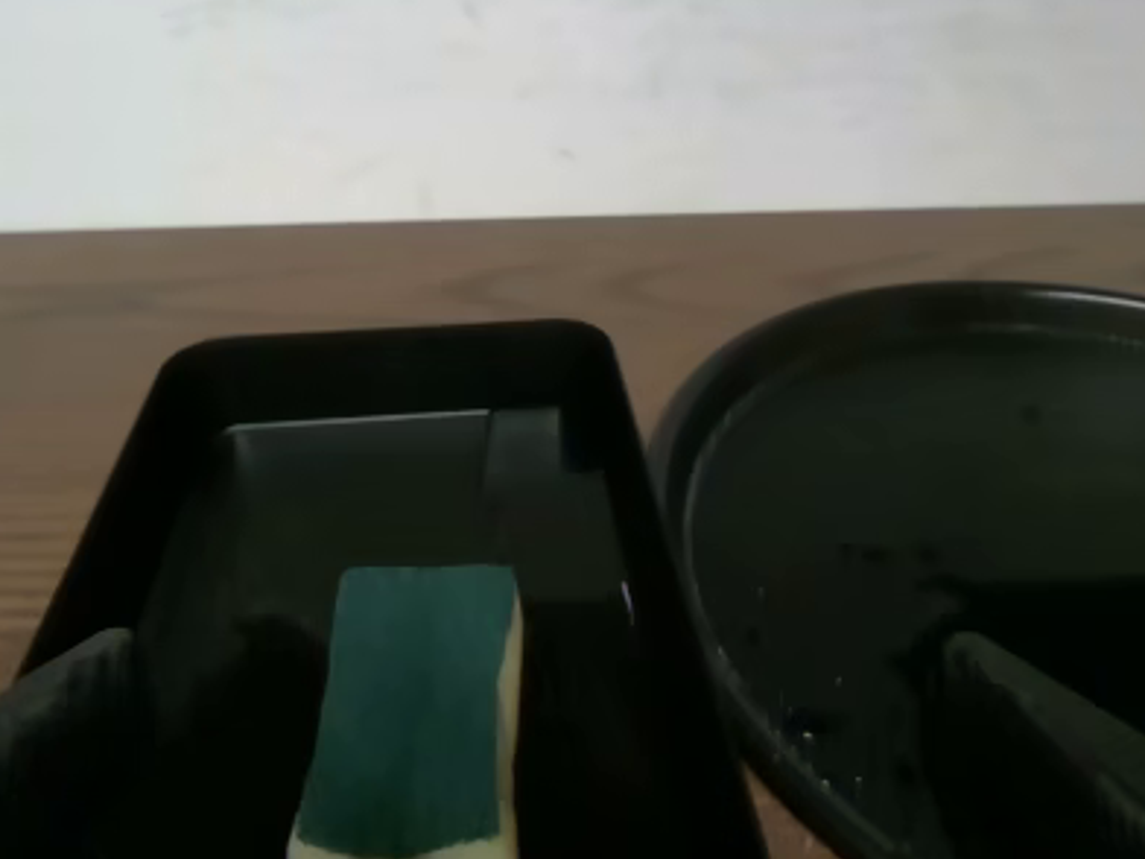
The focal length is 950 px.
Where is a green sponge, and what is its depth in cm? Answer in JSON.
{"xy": [407, 799], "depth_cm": 23.6}
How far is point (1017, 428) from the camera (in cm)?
40.7
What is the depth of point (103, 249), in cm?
59.3
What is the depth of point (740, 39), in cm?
57.1
